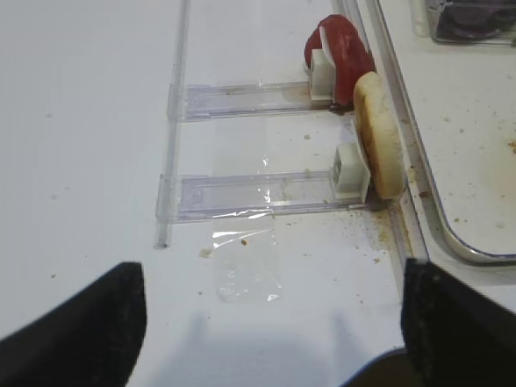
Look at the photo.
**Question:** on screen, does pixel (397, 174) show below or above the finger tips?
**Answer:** above

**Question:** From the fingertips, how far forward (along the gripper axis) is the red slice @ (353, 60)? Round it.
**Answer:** 10 in

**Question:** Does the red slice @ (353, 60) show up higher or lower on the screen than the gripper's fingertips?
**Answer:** higher

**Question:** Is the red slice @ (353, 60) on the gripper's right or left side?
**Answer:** right

